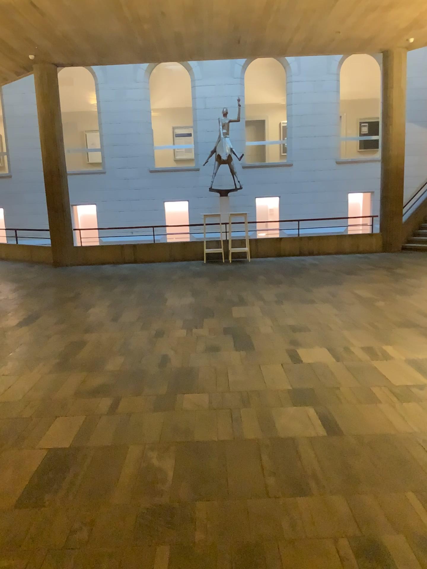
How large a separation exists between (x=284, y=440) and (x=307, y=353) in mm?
1670

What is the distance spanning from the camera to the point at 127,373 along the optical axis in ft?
13.9

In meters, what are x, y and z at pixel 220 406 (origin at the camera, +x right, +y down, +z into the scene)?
(0.06, 0.96, 3.53)

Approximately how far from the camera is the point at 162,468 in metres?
2.73

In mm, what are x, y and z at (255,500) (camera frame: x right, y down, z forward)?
(222, 1140, 2426)

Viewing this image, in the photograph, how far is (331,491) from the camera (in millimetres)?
2471

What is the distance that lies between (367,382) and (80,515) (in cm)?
245

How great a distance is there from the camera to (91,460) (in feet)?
9.34

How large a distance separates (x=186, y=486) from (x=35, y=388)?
194 centimetres

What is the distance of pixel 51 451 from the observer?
2965 mm

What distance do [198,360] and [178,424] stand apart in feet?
4.32

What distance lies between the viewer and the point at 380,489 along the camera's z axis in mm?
2475

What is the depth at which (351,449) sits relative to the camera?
2.87 metres

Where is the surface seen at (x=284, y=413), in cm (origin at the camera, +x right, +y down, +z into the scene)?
(51, 96, 337)

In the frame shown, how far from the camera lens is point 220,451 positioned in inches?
114

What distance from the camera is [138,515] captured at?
92.3 inches
